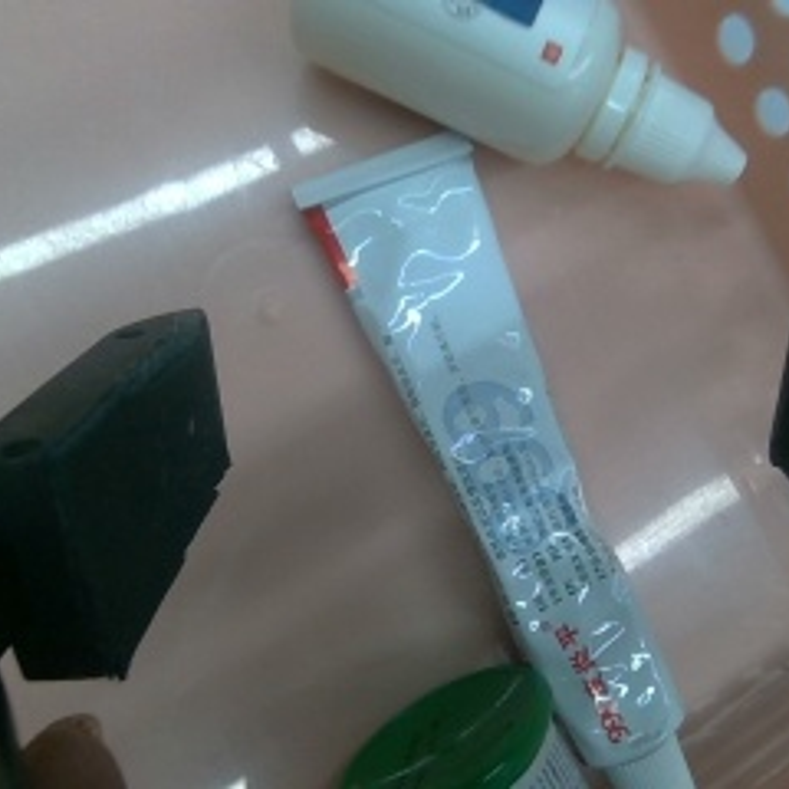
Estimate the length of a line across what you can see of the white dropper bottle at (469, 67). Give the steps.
Actual span ≈ 7.3 cm
Edge pixels: (295, 44), (706, 100)
Span in the image = √((706 − 295)² + (100 − 44)²) = 415 px
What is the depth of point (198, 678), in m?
0.129
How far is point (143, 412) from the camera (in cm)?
8.0
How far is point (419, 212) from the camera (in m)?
0.132
